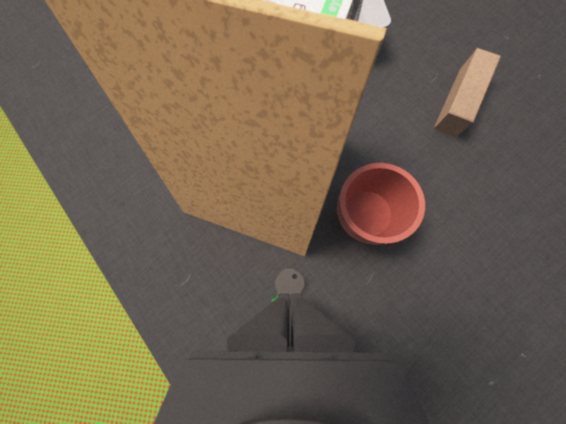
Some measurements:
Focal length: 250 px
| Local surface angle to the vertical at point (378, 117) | 90° |
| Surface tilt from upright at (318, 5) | 90° |
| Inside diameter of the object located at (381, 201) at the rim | 47mm |
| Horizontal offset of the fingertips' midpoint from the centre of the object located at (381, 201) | 88mm |
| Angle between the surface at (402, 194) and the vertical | 6° |
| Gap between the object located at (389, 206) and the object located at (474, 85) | 68mm |
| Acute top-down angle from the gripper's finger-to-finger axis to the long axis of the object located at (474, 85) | 62° |
